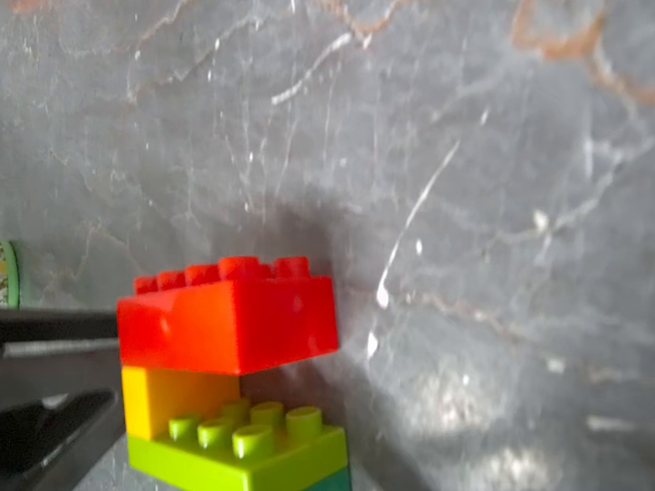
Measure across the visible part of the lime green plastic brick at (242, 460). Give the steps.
True size ≈ 4.8 cm
Edges: (164, 481), (344, 433)
Size in pixels = sqrt((344 - 164)^2 + (481 - 433)^2) = 186 px
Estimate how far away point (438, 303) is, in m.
0.09
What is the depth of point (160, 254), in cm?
17.5
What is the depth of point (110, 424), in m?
0.14
